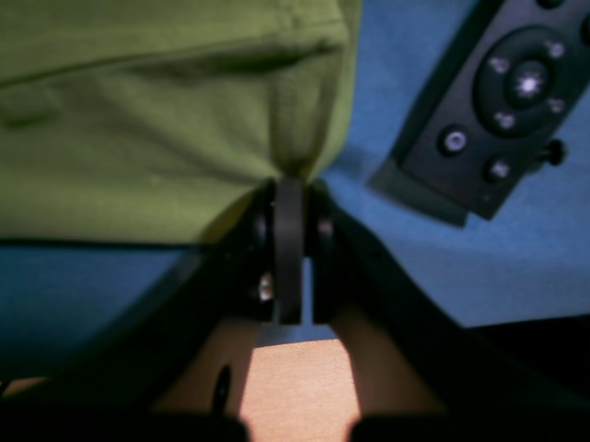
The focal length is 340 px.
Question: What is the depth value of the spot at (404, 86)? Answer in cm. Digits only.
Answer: 10.7

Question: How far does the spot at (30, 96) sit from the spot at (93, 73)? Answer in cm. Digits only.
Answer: 2.0

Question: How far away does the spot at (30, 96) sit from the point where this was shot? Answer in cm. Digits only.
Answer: 9.9

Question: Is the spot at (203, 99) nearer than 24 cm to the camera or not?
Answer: Yes.

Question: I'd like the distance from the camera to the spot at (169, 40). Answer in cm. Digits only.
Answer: 9.7

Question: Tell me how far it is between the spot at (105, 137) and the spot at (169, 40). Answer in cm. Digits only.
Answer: 3.6

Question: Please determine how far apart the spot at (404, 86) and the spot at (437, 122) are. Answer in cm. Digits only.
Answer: 1.6

